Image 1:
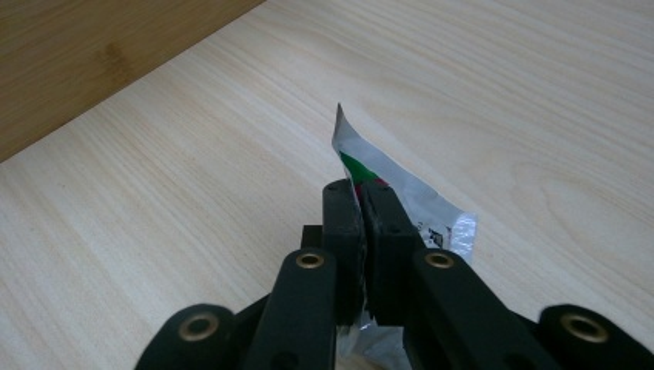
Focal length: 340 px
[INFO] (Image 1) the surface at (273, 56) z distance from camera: 19.1 cm.
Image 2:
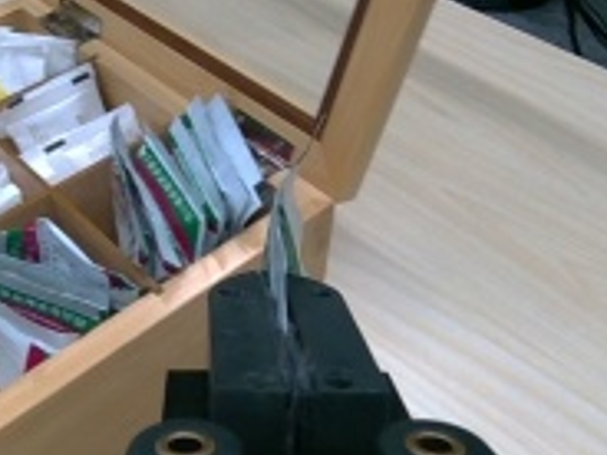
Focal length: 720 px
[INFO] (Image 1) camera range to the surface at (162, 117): 16.9 cm.
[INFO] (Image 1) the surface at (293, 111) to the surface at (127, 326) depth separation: 5.0 cm.
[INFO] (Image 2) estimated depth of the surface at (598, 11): 184.9 cm.
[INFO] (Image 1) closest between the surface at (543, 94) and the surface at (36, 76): The surface at (36, 76).
